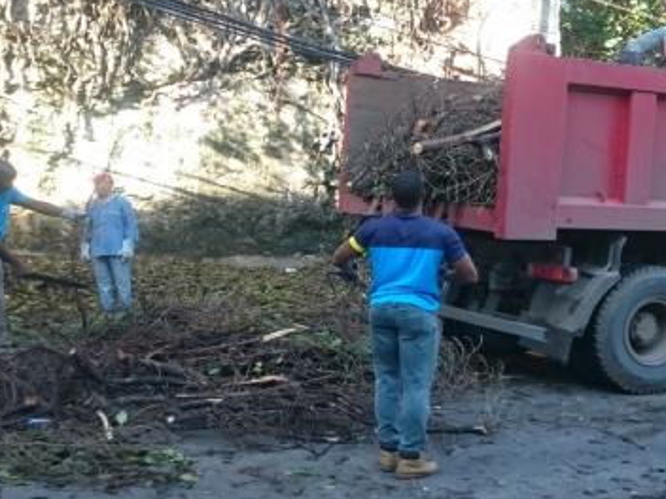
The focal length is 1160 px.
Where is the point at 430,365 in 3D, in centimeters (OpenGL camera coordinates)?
(49, -58, -579)

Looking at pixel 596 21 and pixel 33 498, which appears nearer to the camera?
pixel 33 498

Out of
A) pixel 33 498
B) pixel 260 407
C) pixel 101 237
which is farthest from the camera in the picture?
pixel 101 237

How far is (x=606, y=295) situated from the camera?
26.3 ft

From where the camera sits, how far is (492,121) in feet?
25.5

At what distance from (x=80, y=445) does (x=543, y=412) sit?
3.07 m

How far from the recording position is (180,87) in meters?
13.4

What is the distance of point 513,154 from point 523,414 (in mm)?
1693

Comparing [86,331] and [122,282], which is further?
[122,282]

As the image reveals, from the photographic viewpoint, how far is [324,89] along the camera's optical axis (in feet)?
46.3

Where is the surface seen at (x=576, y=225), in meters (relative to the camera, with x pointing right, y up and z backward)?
(1.63, 0.16, -7.68)

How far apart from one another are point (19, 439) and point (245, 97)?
816 cm

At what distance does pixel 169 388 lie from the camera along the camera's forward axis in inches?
275

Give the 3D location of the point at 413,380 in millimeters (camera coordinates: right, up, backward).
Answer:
(404, -658, -5800)

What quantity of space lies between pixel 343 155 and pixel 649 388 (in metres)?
2.80

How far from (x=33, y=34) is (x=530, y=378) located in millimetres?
6940

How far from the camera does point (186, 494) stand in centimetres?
555

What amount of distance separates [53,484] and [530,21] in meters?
10.8

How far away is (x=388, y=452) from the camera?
5.99 meters

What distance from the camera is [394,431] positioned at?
19.5 feet

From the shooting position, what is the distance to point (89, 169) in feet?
42.3

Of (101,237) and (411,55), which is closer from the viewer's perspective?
(101,237)

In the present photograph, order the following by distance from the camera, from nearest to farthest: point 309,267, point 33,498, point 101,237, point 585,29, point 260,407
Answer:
1. point 33,498
2. point 260,407
3. point 101,237
4. point 309,267
5. point 585,29
